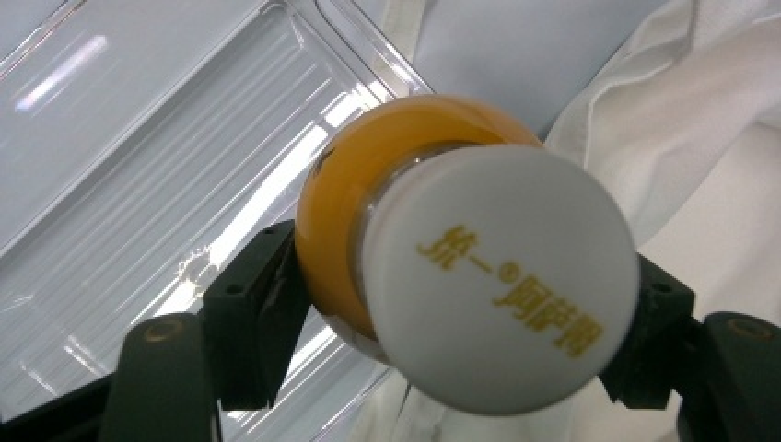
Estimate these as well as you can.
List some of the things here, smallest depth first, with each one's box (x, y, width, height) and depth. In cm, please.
white cloth: [354, 0, 427, 442], 14.7 cm
clear plastic tray: [0, 0, 429, 440], 20.0 cm

